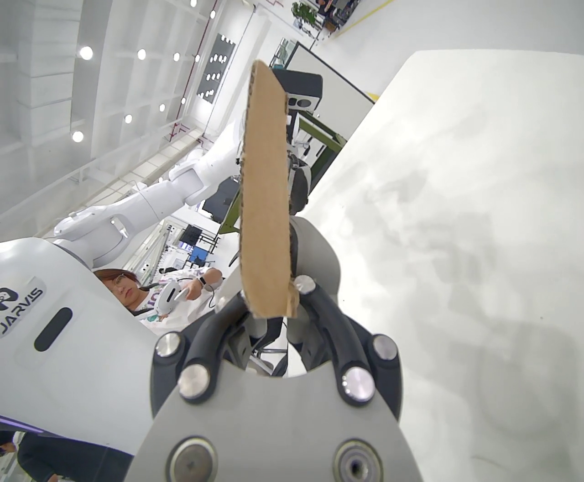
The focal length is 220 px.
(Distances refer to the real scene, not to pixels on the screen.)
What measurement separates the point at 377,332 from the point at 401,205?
191 millimetres

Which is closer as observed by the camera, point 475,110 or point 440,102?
point 475,110

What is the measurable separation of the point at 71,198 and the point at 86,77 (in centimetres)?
232.7

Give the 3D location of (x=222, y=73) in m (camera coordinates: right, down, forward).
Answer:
(-1.724, -3.993, 5.464)

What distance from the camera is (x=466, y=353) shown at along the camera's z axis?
0.603ft

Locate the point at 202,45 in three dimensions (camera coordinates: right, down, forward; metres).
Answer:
(-2.182, -4.592, 5.209)

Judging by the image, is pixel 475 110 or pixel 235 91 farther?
pixel 235 91

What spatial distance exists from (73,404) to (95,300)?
0.536ft

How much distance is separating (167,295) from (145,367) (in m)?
0.61

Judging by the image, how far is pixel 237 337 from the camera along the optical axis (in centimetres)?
7.7

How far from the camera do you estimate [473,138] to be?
0.858 feet

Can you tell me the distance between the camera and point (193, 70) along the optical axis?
5.59 metres

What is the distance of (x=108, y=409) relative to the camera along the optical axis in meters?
0.33

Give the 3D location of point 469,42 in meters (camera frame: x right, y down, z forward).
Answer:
(0.937, -0.960, 1.011)

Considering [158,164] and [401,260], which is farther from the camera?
[158,164]

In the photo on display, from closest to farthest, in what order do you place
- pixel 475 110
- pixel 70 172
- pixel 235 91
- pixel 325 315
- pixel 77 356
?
pixel 325 315 < pixel 475 110 < pixel 77 356 < pixel 70 172 < pixel 235 91

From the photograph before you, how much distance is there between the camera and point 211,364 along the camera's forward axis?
0.06 metres

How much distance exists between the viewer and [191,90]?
5.81m

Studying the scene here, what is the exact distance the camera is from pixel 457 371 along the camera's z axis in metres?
0.18

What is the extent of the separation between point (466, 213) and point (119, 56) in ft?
19.30

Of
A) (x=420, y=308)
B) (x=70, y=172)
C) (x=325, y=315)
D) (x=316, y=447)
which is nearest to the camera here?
(x=316, y=447)

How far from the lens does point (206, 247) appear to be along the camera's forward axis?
5069 millimetres

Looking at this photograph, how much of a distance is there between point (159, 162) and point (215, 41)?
11.051 feet
